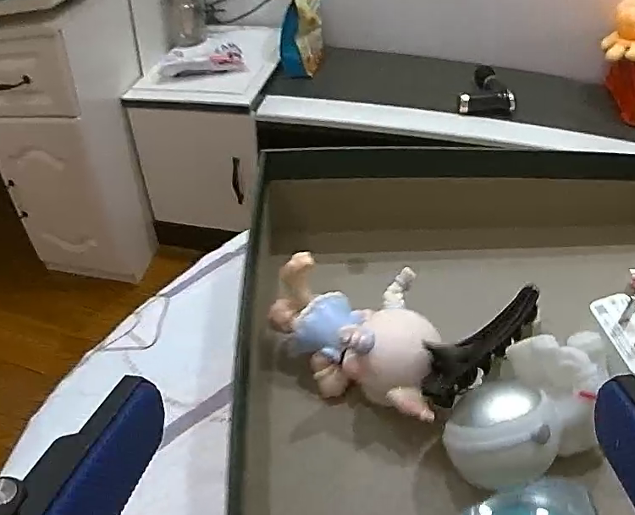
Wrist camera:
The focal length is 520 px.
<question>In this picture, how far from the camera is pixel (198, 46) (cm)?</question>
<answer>Somewhere near 113.9 centimeters.</answer>
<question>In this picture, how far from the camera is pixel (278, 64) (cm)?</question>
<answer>Somewhere near 110.4 centimeters.</answer>
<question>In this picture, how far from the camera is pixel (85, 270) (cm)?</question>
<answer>Somewhere near 122.9 centimeters.</answer>
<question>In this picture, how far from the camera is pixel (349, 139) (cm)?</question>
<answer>Somewhere near 100.1 centimeters.</answer>
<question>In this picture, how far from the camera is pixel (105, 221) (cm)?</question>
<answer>Somewhere near 109.6 centimeters.</answer>
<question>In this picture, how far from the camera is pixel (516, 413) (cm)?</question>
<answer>Somewhere near 16.7 centimeters.</answer>
